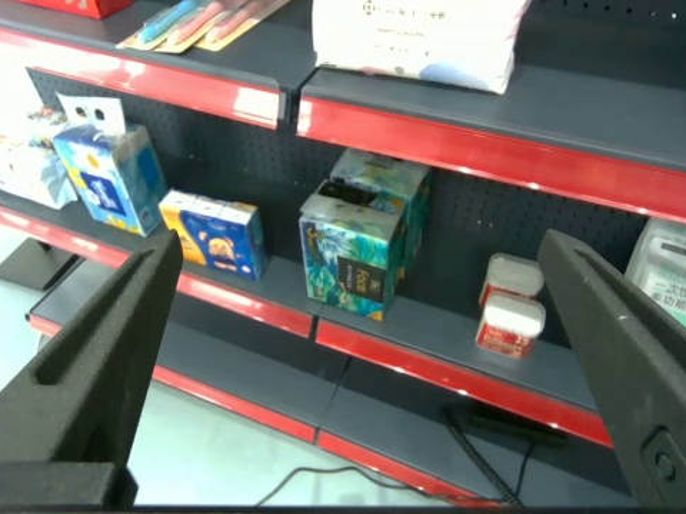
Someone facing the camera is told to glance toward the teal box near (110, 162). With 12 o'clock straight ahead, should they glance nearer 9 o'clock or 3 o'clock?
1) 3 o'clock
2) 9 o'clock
1
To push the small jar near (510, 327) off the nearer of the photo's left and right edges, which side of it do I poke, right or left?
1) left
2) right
1
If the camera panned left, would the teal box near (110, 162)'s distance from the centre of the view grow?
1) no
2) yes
1
